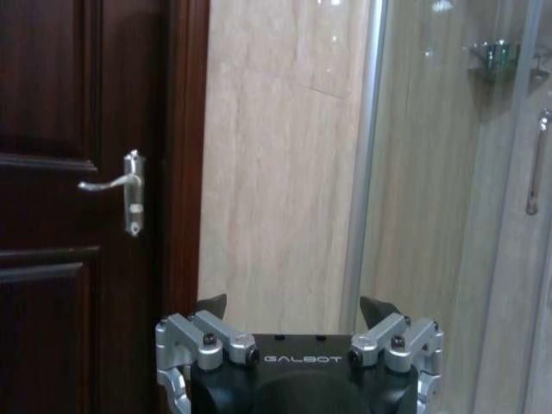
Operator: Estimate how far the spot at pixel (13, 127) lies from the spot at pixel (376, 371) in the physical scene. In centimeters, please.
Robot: 68.1 cm
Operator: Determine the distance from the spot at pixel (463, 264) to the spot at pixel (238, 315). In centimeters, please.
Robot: 54.4 cm
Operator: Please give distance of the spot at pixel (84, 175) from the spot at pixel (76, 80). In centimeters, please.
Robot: 14.1 cm
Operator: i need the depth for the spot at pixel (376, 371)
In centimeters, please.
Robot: 12.1 cm
